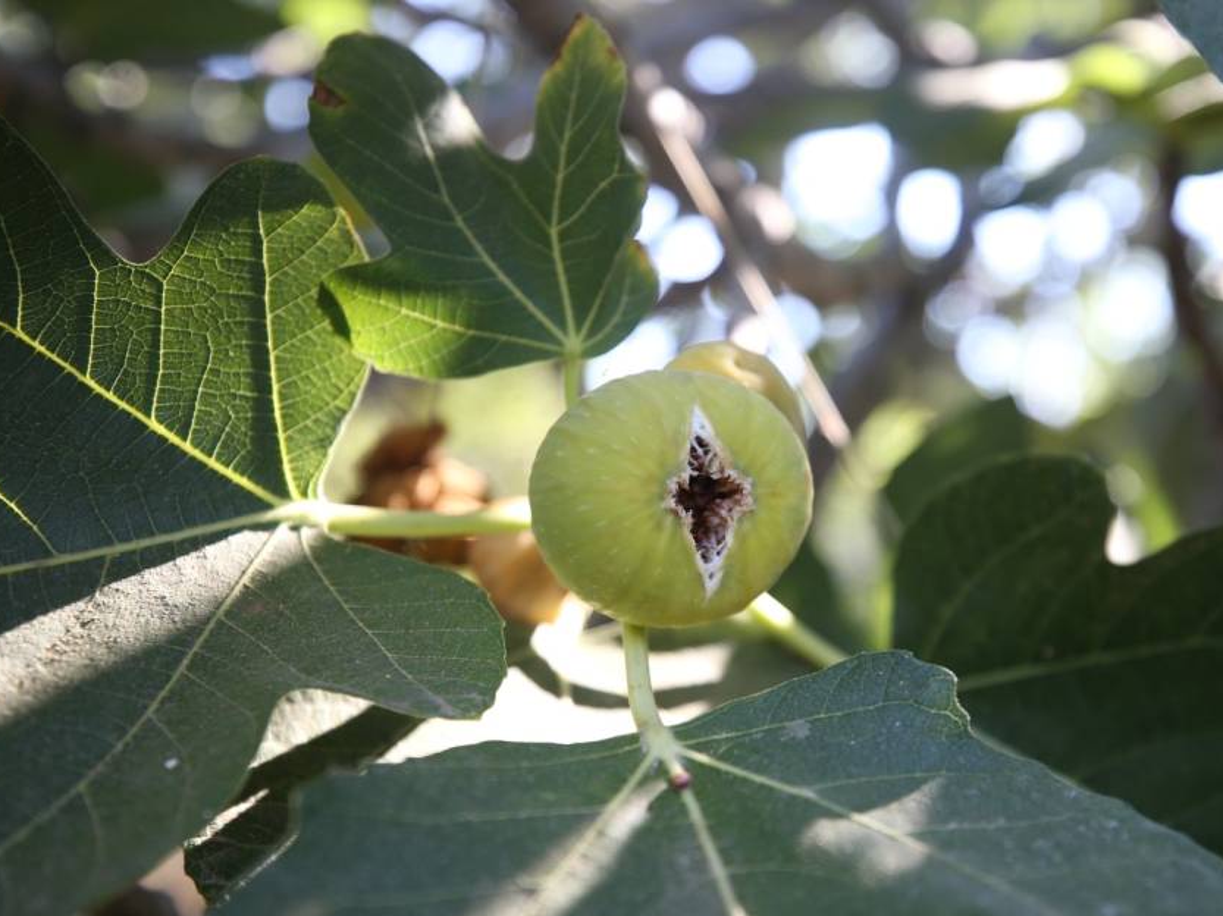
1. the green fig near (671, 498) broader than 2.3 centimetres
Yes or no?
yes
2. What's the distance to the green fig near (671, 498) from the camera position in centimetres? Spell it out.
twenty-nine centimetres
